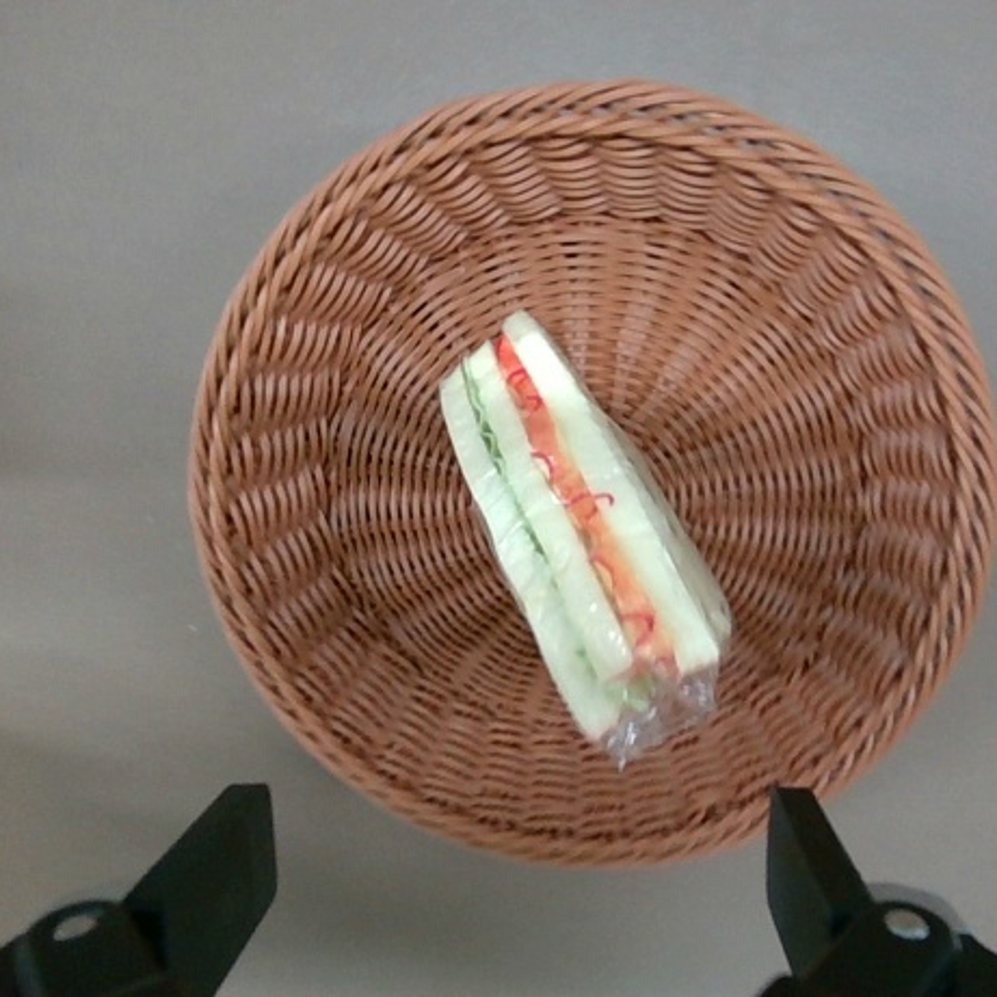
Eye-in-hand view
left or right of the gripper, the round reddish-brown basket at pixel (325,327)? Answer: left
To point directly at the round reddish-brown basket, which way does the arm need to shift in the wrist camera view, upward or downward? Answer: up
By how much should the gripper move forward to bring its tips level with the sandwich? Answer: about 10.1 centimeters
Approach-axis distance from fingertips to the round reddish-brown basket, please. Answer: about 17.1 centimeters
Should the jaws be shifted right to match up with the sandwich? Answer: yes
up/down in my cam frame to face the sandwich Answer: up
